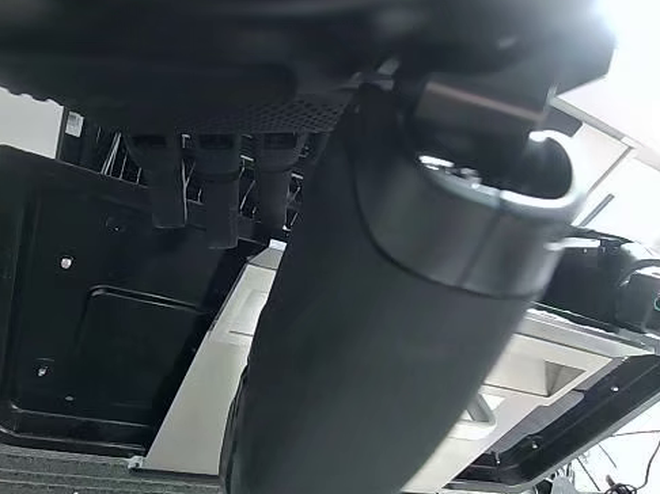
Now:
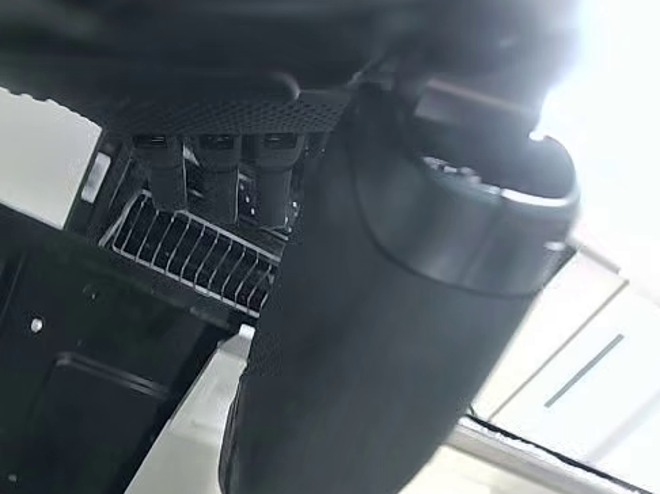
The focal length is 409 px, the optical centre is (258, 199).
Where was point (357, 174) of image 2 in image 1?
on the gripper
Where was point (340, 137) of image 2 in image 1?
on the gripper
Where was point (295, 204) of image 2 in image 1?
hidden
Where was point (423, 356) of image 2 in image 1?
on the gripper
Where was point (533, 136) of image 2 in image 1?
on the gripper
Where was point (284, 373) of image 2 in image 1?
on the gripper
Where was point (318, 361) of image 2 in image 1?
on the gripper
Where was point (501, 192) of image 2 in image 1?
on the gripper
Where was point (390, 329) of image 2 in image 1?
on the gripper
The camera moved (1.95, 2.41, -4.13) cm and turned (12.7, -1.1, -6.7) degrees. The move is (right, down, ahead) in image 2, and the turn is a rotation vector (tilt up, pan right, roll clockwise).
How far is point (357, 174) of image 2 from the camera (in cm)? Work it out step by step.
Match in image 1: it moves with the camera, so can't triangulate
Estimated depth ≈ 6.1 cm
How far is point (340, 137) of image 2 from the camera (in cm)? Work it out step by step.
Match in image 1: it moves with the camera, so can't triangulate
Estimated depth ≈ 6.5 cm
